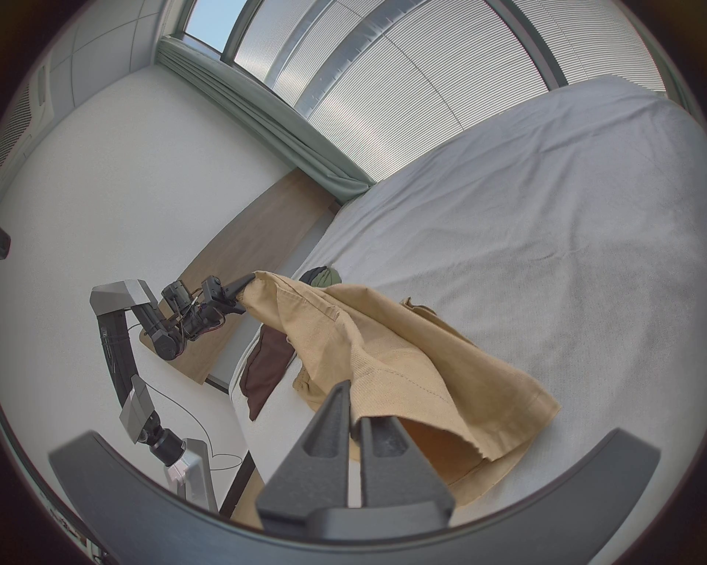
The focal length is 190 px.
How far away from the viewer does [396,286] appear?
361 millimetres

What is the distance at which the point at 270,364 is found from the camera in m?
0.479

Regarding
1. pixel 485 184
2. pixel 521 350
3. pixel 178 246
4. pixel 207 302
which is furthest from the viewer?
pixel 178 246

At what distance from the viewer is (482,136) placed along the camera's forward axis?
0.521m

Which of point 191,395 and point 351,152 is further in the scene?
point 351,152

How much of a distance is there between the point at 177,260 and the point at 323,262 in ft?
2.568

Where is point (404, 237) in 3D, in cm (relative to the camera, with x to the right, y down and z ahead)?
(12.8, -11.1, 45.8)

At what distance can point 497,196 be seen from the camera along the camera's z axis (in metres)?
0.293

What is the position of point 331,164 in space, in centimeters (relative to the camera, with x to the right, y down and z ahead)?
(-14.5, -80.7, 117.9)

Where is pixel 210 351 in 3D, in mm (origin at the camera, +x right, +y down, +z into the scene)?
(-693, 335, 758)

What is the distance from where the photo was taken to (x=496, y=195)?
29.8 centimetres

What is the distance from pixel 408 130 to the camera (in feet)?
3.040

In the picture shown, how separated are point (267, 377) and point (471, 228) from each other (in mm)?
590

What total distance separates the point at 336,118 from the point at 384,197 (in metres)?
0.737

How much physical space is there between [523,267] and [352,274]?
0.411m

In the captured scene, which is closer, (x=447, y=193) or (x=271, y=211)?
(x=447, y=193)

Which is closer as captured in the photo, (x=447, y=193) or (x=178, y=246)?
(x=447, y=193)

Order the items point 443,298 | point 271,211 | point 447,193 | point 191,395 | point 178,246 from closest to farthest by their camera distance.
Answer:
point 443,298 → point 447,193 → point 191,395 → point 178,246 → point 271,211

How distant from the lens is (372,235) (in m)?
0.619

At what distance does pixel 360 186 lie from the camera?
1231 mm

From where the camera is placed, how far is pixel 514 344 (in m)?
0.152

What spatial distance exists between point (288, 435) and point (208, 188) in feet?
4.283

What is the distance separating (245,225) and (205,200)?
304 millimetres
